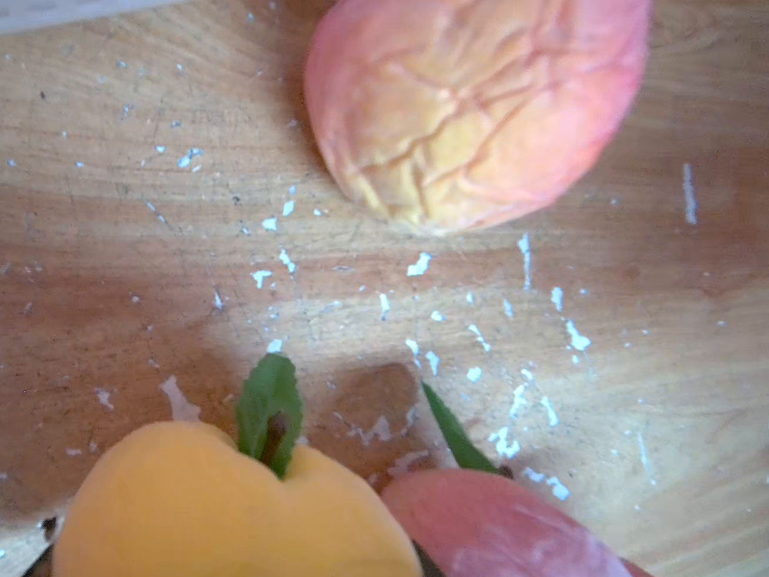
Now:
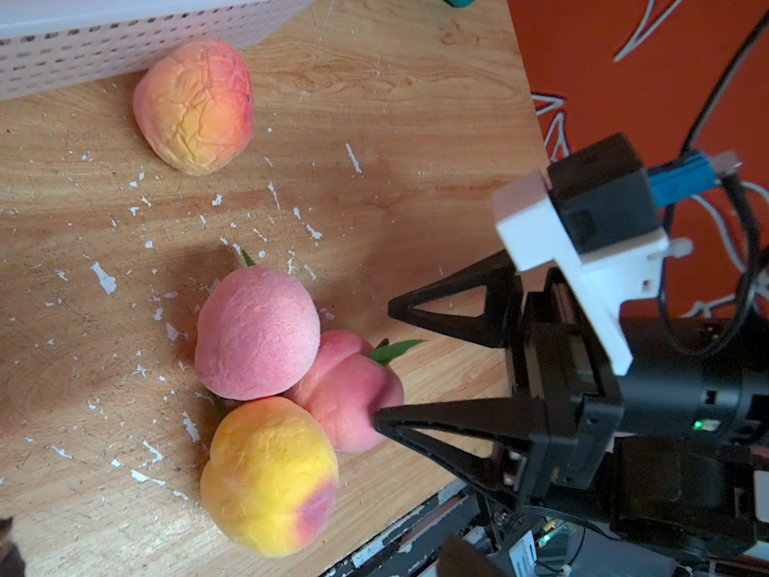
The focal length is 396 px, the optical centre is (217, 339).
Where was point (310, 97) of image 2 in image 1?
[647, 60]
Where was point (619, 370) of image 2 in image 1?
out of view
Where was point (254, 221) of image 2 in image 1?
[477, 310]
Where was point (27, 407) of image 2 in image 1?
out of view
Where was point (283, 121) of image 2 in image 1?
hidden
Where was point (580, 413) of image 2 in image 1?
moved
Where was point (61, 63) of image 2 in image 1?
out of view
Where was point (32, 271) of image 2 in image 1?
[50, 388]
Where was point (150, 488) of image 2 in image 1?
out of view
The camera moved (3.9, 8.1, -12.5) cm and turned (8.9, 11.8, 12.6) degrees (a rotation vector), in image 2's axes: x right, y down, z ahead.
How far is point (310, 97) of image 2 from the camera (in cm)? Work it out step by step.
Same point in image 1: (647, 60)
Lens distortion: small, but non-square pixels can throw off triangulation
Depth by eye: about 34.5 cm
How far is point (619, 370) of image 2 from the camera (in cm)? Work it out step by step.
Same point in image 1: out of view, so can't triangulate
Depth by eye: about 18.8 cm
